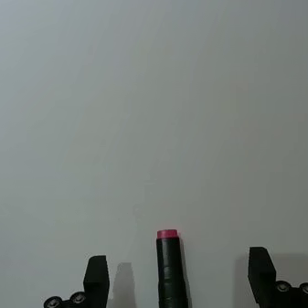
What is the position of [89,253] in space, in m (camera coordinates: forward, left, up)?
(0.223, 0.040, -0.062)

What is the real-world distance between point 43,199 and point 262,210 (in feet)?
0.470

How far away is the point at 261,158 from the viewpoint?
24.5 centimetres

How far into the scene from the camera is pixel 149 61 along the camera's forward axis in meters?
0.286

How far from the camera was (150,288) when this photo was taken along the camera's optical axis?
0.212 metres

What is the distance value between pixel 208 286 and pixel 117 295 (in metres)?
0.054

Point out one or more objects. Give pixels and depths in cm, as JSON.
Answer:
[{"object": "pen", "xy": [170, 279], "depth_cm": 19.8}]

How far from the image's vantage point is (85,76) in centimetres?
28.2

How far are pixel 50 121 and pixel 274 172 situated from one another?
0.535ft

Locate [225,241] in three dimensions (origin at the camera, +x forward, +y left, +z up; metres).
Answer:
(0.222, -0.045, -0.055)

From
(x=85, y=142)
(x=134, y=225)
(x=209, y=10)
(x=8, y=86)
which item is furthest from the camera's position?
(x=209, y=10)

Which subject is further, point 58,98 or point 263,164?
point 58,98

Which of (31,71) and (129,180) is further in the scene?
(31,71)

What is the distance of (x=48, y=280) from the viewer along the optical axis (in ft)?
0.713

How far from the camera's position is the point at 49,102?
0.895 feet

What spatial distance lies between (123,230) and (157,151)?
0.060 m

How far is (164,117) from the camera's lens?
26.3cm

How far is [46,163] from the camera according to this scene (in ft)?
0.823
